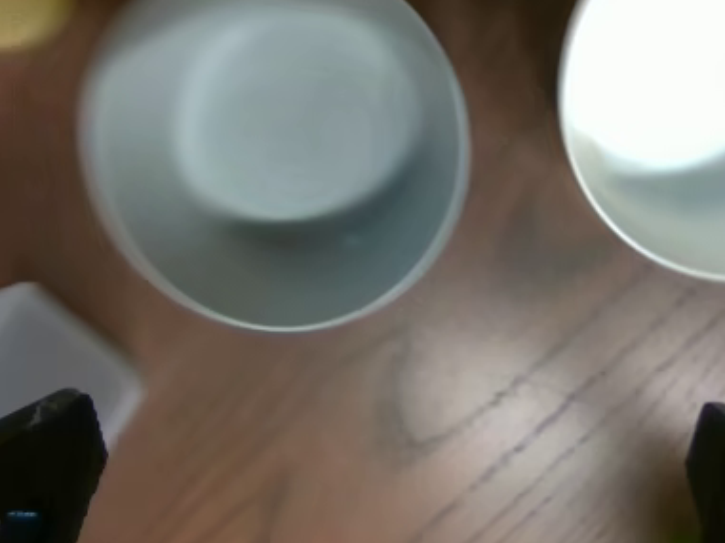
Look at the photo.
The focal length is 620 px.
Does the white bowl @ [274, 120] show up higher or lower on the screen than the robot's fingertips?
higher

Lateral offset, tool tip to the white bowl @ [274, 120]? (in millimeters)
43 millimeters left

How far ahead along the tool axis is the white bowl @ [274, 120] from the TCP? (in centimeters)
15.8 centimeters

